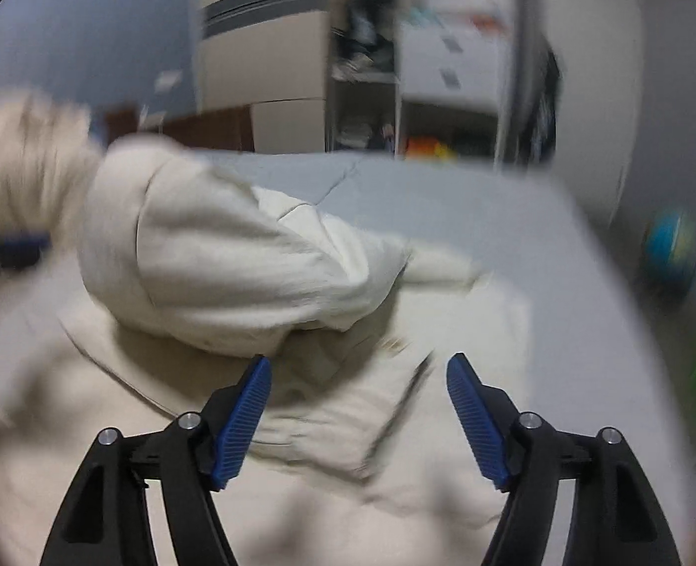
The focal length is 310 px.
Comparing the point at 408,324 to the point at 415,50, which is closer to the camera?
the point at 408,324

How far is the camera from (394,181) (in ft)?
2.45

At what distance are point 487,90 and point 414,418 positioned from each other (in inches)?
57.31

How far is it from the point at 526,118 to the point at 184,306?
193.7 centimetres

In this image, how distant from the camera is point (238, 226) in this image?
18.8 centimetres

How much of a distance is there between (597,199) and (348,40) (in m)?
1.83

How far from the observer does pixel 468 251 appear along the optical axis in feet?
1.57

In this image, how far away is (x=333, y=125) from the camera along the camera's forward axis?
1.49m

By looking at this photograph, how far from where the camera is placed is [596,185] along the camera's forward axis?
1.47 m

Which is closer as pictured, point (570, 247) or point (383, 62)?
point (570, 247)

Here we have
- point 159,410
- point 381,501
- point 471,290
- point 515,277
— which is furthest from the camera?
point 515,277

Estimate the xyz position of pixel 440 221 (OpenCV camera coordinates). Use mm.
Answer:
(176, -117, 565)

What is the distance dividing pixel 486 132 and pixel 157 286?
6.265 feet

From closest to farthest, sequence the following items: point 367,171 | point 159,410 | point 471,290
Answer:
point 159,410 → point 471,290 → point 367,171

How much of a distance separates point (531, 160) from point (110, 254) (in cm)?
198.3

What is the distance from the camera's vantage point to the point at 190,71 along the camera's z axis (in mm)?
1414

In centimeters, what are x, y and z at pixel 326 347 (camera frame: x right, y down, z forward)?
(-1.8, 5.3, 24.8)

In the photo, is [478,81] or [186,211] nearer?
[186,211]

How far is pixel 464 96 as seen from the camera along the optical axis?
1171 mm

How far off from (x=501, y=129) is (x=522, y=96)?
0.55m

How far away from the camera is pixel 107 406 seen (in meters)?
0.22

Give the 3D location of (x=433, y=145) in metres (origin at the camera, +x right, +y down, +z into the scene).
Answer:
(0.456, -0.739, 1.500)

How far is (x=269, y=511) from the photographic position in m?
0.17
